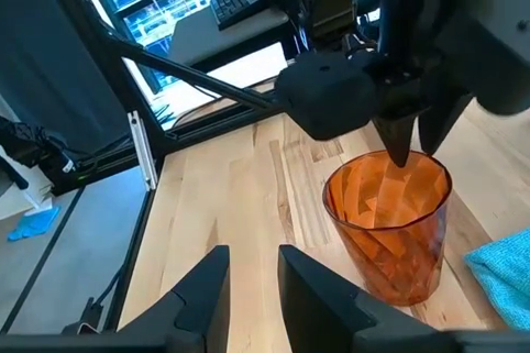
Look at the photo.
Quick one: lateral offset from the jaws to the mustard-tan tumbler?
From here, 0.123 m to the right.
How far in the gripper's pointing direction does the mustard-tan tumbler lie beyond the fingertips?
About 0.185 m along the axis.
